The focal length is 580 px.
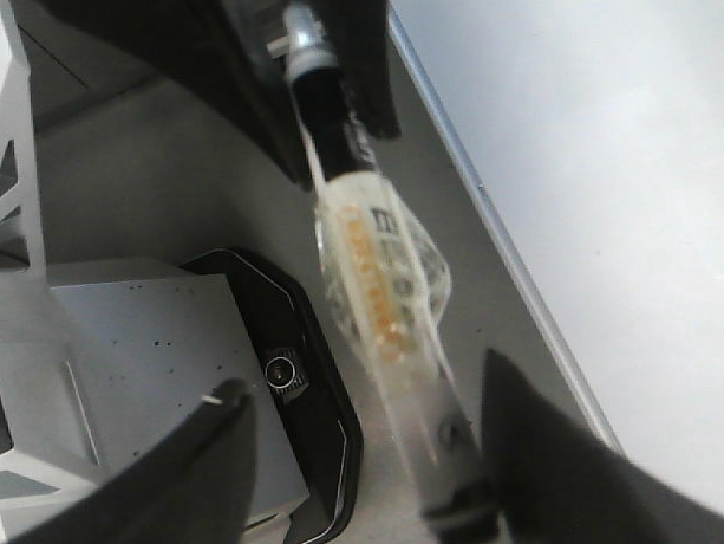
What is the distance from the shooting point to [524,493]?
9.1 cm

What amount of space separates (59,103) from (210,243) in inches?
18.04

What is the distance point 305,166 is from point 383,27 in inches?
1.43

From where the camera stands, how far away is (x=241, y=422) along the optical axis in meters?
0.100

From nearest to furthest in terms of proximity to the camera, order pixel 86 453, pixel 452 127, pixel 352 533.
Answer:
pixel 452 127 < pixel 86 453 < pixel 352 533

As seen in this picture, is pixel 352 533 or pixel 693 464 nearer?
pixel 693 464

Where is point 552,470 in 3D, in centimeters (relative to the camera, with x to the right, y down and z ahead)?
(2.5, 2.6, 7.9)

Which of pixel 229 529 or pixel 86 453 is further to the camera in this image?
pixel 86 453

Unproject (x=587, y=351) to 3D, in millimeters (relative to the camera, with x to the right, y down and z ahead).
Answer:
(156, 55, 407)

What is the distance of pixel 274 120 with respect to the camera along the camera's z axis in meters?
0.124

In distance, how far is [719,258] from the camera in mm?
313

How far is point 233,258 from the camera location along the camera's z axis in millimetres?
1036

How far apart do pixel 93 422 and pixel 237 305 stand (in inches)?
17.21

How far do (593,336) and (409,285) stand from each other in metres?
0.319

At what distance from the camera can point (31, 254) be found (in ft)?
1.812

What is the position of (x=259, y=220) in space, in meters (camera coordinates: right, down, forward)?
(-0.209, -0.105, 1.179)

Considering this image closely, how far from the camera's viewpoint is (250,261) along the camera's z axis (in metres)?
1.065

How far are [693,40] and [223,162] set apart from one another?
1029 mm

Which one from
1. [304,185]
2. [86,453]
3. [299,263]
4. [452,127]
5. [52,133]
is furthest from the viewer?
[52,133]

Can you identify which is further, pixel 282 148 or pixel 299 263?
pixel 299 263

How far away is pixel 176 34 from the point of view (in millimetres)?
102

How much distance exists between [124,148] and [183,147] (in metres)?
0.129

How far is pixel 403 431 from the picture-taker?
109mm
